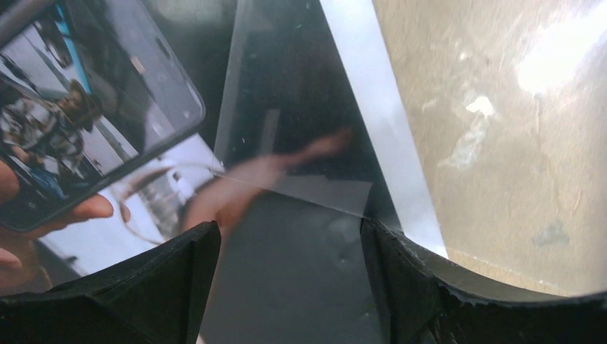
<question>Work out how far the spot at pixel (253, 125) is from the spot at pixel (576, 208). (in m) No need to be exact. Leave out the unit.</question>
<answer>0.16</answer>
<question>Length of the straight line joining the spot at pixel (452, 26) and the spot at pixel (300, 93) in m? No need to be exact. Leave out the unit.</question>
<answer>0.06</answer>
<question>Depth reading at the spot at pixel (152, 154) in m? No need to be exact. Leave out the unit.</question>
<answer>0.14</answer>
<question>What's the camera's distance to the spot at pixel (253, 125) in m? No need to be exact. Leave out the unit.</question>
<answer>0.13</answer>
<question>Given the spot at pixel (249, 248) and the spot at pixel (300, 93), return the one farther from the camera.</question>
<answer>spot at pixel (249, 248)</answer>
